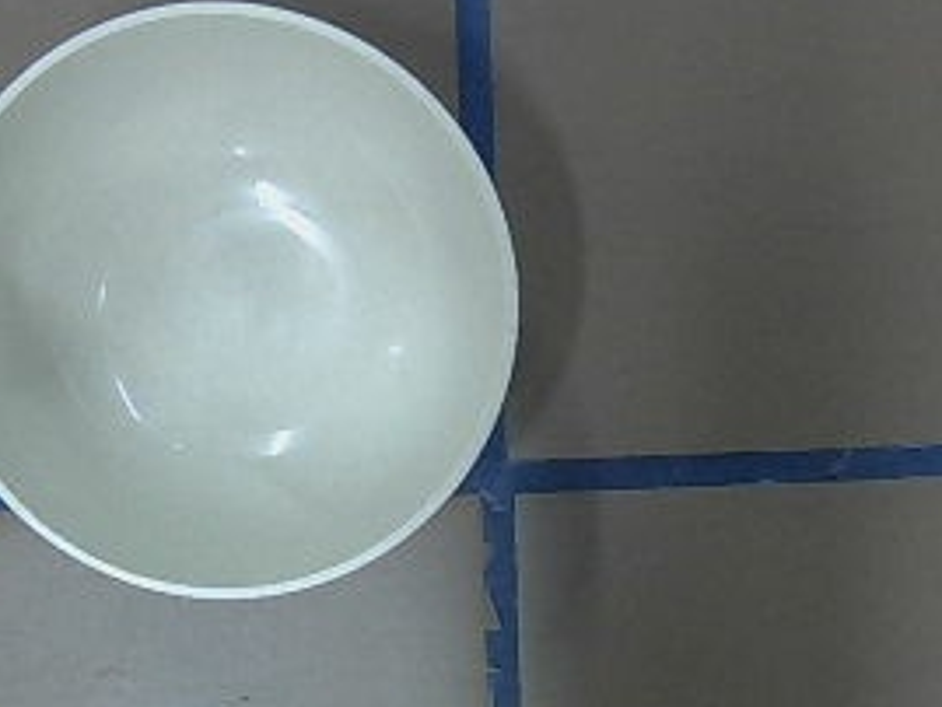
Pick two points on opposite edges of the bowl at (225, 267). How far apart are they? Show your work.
Actual size ≈ 15.1 cm
Opposite edges: (220, 5), (220, 596)
Size in pixels = 596 - 5 = 591 px
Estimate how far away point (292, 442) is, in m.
0.48
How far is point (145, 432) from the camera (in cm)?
48.3
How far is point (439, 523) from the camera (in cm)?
49.2
